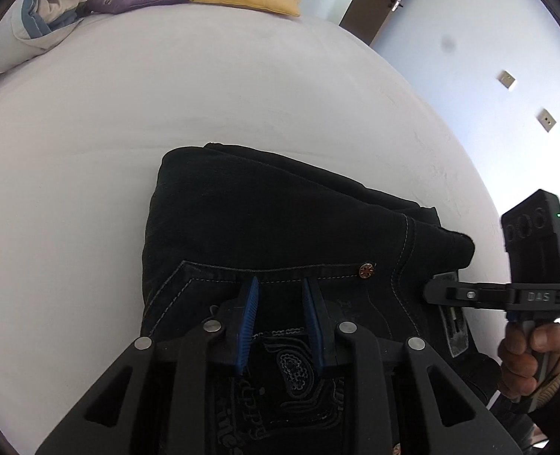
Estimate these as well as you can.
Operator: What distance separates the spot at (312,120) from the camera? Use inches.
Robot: Maybe 11.5 inches.
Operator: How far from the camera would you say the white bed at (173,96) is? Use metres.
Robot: I'd estimate 0.243 metres.
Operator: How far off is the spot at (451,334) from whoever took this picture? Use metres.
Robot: Somewhere near 0.164 metres.
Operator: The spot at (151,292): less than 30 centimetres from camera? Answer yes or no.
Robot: Yes.
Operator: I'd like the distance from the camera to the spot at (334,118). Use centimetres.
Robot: The depth is 31.2 centimetres.
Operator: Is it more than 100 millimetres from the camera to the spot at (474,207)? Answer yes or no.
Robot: Yes.
